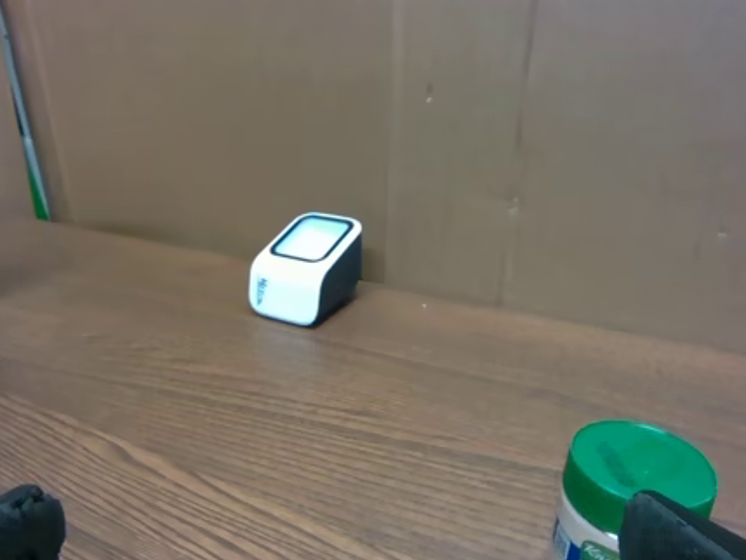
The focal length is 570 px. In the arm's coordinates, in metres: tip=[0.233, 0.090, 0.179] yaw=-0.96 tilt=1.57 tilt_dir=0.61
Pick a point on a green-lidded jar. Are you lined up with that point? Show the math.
Green-lidded jar: pixel (628, 460)
Going straight down, the gripper lands: below the image
Error right in the image ≈ 0.134 m
Error up in the image ≈ 0.148 m
Image right, in the arm's axes = (cos(yaw), sin(yaw)) = (cos(-0.96), sin(-0.96)) = (0.574, -0.819)
Image up, in the arm's axes = (-sin(yaw), cos(yaw)) = (0.819, 0.574)
Move = error right * image right + error up * image up = 0.134 * (0.574, -0.819) + 0.148 * (0.819, 0.574) = (0.198, -0.025) m
Goal = tip + move = (0.233, 0.090) + (0.198, -0.025) = (0.431, 0.065) m
Distance to move = sqrt(0.198^2 + (-0.025)^2) = 0.200 m
Lined up (within 0.02 m)? 0.200 >= 0.02, so no
